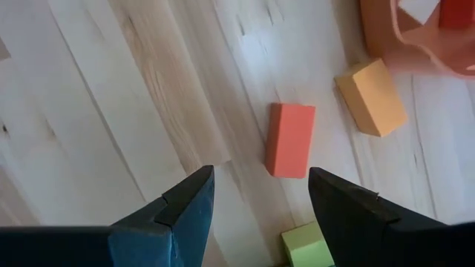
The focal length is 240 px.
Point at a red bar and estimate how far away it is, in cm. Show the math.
Pixel: (289, 139)
Opposite edges: (285, 177), (293, 104)
Span in pixels = √((293 - 285)² + (177 - 104)²) = 73 px
Actual span ≈ 6.0 cm
Distance from the camera = focal length × actual span / span in pixels = 240 × 6.0 / 73 = 19.7 cm
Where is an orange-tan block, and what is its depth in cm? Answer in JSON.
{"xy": [372, 96], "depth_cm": 19.6}
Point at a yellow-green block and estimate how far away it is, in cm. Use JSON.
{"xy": [306, 245], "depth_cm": 21.3}
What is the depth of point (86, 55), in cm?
19.5
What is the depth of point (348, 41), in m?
0.21
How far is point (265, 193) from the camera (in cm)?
23.1
